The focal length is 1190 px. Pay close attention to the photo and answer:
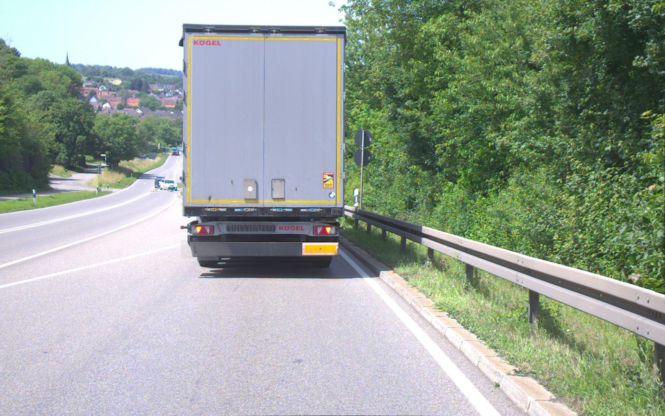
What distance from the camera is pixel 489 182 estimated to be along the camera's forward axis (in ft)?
99.4

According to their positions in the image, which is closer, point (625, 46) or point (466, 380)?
point (466, 380)

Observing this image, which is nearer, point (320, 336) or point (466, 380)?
point (466, 380)

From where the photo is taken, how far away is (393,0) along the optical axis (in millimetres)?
33404

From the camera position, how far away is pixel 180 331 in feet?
39.7

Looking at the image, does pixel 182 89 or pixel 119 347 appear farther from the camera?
pixel 182 89

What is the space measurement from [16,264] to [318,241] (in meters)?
5.57

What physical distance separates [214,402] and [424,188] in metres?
31.7

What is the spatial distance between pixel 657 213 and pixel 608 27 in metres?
2.83

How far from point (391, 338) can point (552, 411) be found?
429cm

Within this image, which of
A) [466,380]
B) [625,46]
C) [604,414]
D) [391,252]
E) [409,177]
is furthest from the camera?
[409,177]

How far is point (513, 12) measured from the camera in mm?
27337

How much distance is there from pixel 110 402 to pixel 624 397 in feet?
11.2

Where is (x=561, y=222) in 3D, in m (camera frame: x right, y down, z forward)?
(3.80, 0.31, 19.52)

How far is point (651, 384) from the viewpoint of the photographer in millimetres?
7416

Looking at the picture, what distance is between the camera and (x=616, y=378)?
778cm

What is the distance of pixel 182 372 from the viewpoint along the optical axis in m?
9.54

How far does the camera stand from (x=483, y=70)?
88.4 ft

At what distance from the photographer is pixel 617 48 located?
15680 mm

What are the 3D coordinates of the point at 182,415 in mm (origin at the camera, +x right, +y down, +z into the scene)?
(-969, 1378, 7785)

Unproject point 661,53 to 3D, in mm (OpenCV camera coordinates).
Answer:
(4126, -1853, 14778)

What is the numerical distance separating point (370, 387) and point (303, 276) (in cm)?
1031

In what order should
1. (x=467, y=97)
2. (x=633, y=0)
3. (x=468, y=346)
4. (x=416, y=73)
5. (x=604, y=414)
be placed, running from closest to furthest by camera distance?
(x=604, y=414) → (x=468, y=346) → (x=633, y=0) → (x=467, y=97) → (x=416, y=73)
